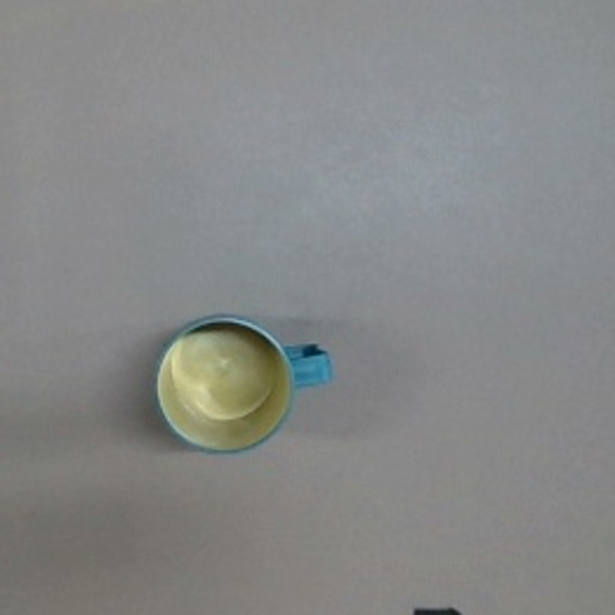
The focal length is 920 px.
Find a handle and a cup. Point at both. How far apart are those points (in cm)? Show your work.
Handle: pixel (307, 361), depth ≈ 59.3 cm
Cup: pixel (229, 380), depth ≈ 61.7 cm
Gap in the image plane ≈ 5.2 cm
Depth gap = 61.7 - 59.3 = 2.4 cm
Straight-line distance = sqrt(gap in the image plane^2 + depth gap^2) = sqrt(5.2^2 + 2.4^2) = 5.7 cm
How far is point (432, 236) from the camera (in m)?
0.631
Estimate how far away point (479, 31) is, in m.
0.625
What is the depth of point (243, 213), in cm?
63.4
